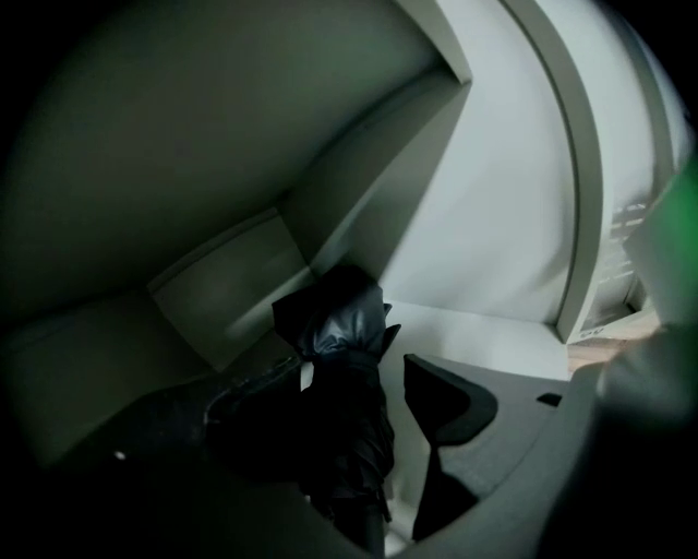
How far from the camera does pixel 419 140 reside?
3.84 inches

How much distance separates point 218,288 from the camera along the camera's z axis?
26.0cm

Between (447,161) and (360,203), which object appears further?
(360,203)

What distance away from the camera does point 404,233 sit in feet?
0.522

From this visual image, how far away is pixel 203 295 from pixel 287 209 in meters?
0.227

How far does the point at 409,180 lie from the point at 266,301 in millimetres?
323

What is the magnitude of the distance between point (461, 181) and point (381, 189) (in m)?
0.074

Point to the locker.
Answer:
(492, 341)

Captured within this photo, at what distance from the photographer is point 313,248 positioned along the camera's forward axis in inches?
11.95

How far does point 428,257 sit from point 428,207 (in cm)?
5.0

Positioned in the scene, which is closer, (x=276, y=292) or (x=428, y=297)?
(x=428, y=297)

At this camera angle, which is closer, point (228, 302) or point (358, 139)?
point (358, 139)

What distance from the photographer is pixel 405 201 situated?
0.138m

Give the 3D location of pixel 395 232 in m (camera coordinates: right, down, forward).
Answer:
(0.047, -0.049, 0.165)

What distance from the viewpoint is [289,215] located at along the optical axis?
0.296 m

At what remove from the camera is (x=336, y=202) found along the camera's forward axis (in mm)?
197

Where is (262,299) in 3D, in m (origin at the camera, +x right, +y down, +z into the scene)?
(-0.179, 0.044, 0.311)

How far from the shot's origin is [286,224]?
1.070 feet
